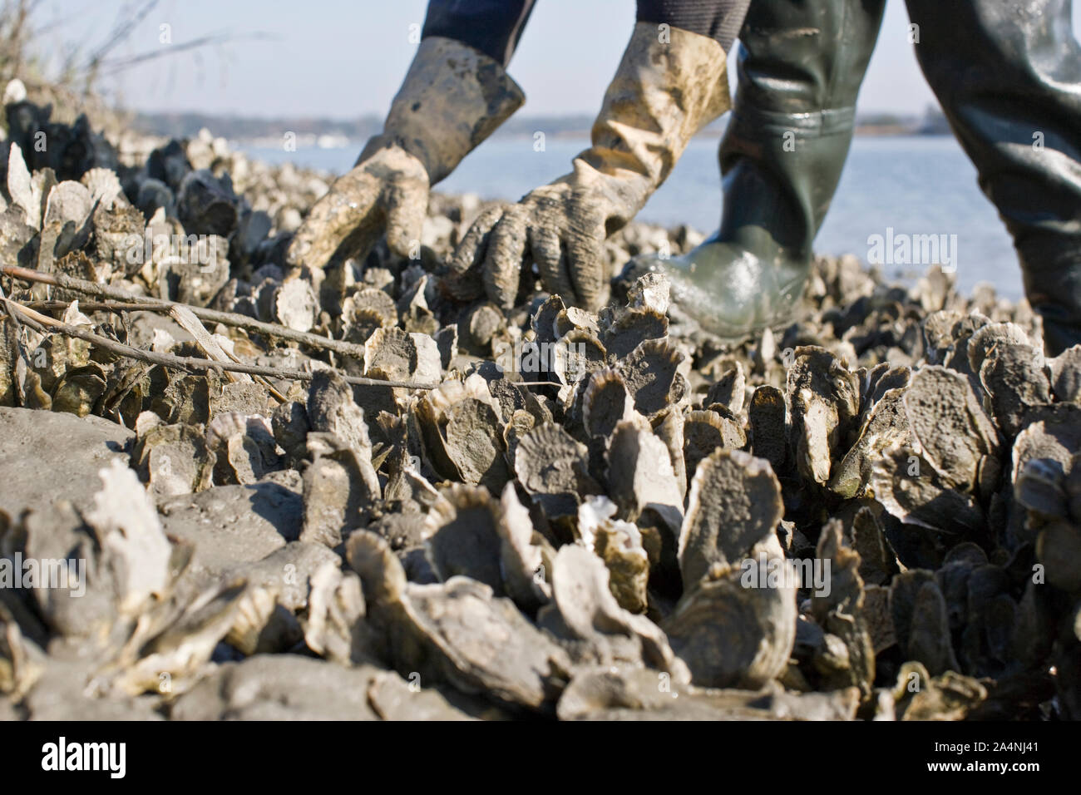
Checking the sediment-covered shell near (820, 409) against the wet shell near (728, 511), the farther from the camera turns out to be the sediment-covered shell.
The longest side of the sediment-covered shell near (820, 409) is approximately 9cm.
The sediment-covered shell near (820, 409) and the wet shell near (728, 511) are 15cm apart.
